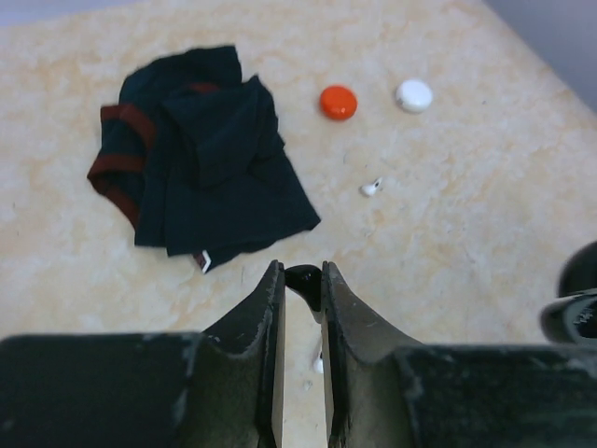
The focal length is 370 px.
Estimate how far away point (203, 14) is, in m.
0.508
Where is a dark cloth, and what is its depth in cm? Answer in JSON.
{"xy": [193, 163], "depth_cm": 34.7}
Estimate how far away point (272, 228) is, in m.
0.361
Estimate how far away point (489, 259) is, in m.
0.422
